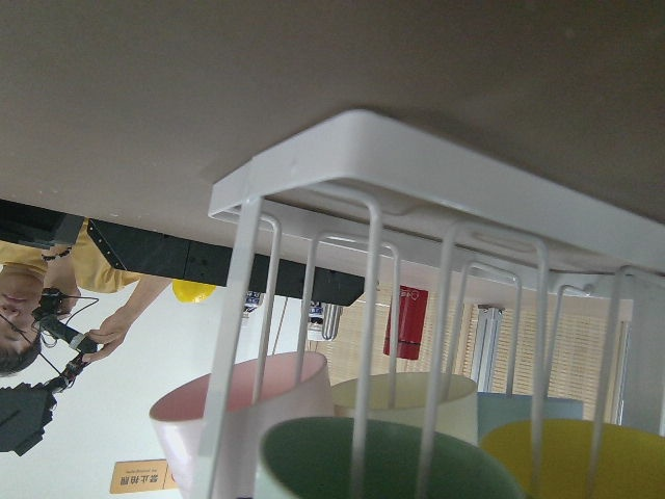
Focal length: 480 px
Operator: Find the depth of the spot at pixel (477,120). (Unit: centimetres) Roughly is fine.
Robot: The depth is 10 centimetres.
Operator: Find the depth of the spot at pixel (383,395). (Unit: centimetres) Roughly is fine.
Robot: The depth is 23 centimetres.
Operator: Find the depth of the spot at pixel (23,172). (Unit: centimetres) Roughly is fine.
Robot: The depth is 26 centimetres.
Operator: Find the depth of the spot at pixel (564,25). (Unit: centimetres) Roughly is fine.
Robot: The depth is 6 centimetres.
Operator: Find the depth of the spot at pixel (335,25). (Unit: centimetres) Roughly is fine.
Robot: The depth is 7 centimetres.
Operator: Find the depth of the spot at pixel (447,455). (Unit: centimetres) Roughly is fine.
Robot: The depth is 16 centimetres.
